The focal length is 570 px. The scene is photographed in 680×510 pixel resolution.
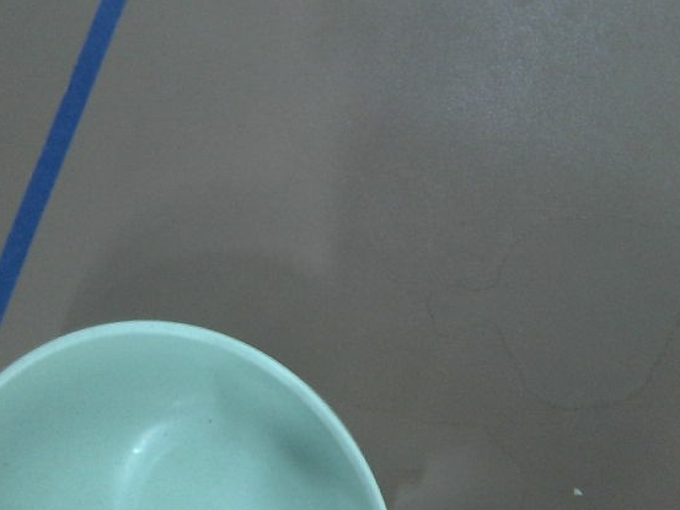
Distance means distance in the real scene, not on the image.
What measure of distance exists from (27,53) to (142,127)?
5.8 cm

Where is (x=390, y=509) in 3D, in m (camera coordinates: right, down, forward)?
(0.018, 0.090, 0.200)

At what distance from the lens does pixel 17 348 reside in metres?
0.22

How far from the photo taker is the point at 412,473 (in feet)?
0.66

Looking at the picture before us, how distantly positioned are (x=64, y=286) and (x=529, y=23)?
20.1 cm

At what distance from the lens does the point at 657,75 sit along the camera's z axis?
0.20 m

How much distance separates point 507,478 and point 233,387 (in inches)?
3.94

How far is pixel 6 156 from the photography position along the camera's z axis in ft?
0.74

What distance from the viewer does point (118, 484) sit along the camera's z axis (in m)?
0.19

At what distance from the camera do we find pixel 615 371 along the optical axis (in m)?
0.20

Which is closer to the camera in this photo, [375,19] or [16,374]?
[16,374]

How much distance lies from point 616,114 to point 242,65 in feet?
0.46

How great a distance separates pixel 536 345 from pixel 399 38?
0.12m

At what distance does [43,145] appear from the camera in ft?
0.73

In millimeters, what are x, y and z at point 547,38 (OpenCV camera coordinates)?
(76, -79, 207)

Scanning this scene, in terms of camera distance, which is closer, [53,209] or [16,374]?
[16,374]

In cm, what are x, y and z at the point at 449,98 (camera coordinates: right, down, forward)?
(4.0, -5.8, 20.9)

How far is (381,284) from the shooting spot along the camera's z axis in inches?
8.12

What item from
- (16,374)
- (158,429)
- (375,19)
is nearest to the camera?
(16,374)

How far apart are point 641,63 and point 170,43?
17.6 cm

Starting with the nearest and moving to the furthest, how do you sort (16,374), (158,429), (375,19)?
(16,374) < (158,429) < (375,19)

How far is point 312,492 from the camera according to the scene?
0.19 m

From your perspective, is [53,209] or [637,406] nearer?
[637,406]
